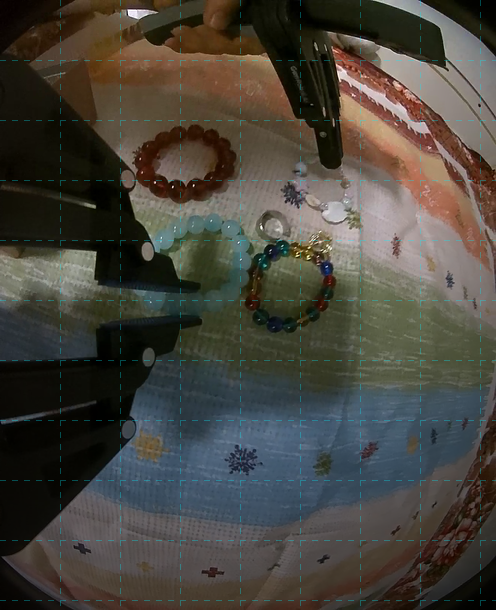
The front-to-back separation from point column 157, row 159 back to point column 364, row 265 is 0.034 meters.
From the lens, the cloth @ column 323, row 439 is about 0.141 meters away.
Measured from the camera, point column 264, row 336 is 0.142 meters away.
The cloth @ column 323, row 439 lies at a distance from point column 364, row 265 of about 0.137 meters.
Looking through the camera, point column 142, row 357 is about 0.075 meters away.
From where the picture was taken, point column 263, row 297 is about 0.145 meters away.
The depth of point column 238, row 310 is 0.140 meters.
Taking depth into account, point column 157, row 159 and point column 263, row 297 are 0.127 meters apart.
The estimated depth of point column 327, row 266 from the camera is 0.160 meters.
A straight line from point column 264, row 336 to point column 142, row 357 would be 0.082 meters long.
